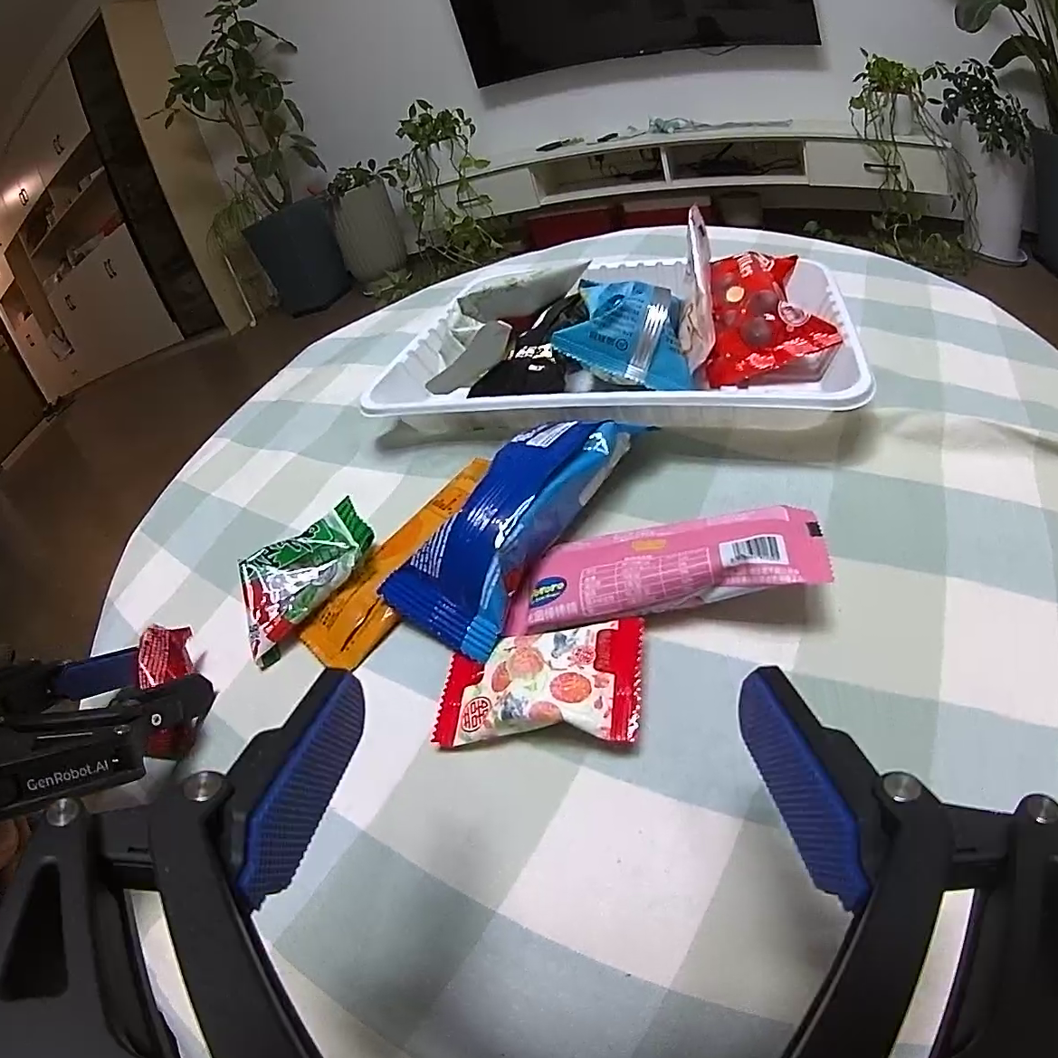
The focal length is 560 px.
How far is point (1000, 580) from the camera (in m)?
0.167
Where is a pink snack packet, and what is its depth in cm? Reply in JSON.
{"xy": [681, 565], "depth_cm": 18.8}
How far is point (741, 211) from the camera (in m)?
1.722
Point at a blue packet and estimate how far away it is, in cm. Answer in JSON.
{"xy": [454, 589], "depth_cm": 21.0}
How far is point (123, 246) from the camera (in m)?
2.305
